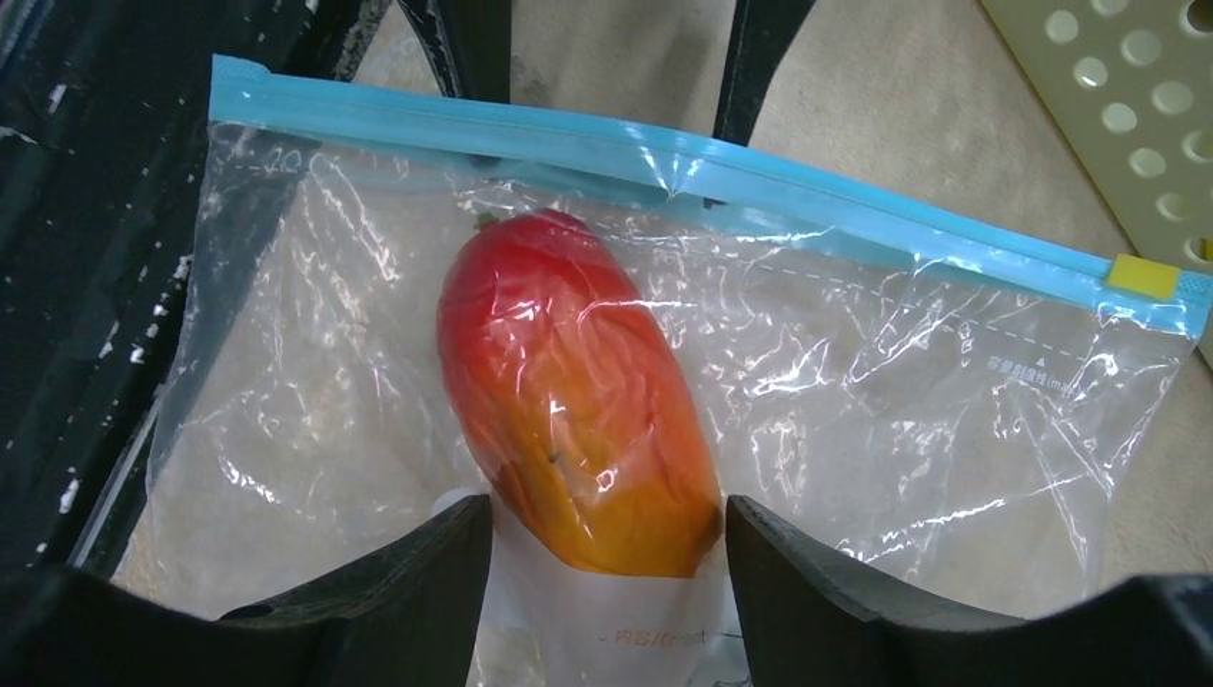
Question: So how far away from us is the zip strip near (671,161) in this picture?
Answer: 13.9 cm.

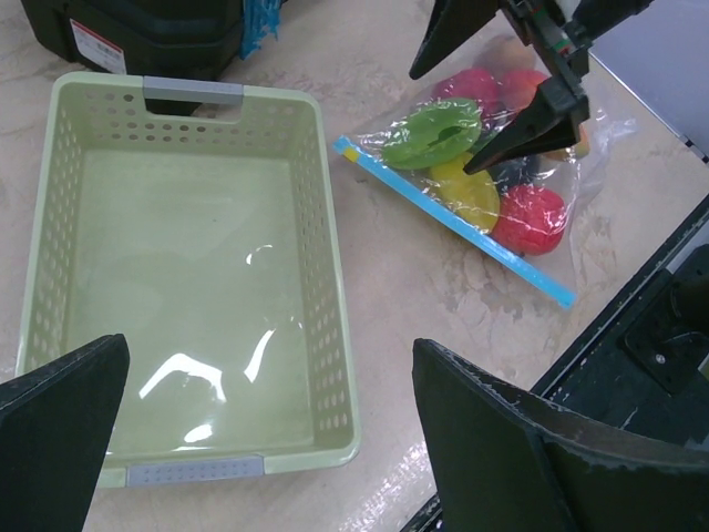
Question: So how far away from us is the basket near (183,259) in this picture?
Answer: 41.3 cm.

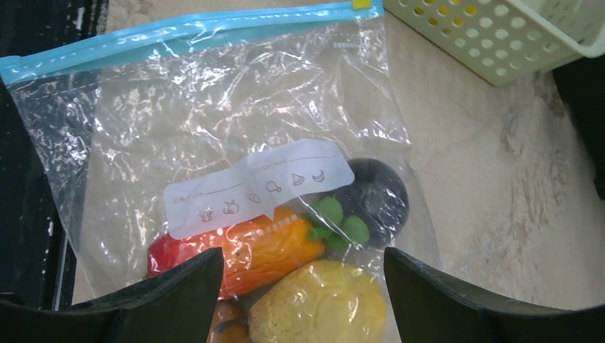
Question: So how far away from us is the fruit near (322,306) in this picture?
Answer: 17.9 cm.

